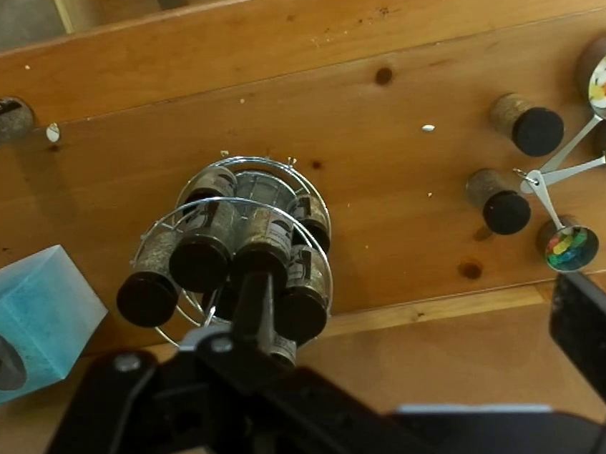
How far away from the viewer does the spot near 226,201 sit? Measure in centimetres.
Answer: 45
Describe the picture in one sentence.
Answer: Seen from above, a round wire rack of dark-capped spice jars stands on a wooden surface, with a blue tissue box, a few loose jars and some measuring spoons around it, and dark gripper parts in the foreground.
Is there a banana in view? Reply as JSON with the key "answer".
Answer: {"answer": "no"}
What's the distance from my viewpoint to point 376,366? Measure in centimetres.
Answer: 59
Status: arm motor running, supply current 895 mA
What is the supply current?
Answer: 895 mA
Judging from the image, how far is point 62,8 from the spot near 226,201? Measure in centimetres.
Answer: 39
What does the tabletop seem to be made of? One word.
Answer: Wood
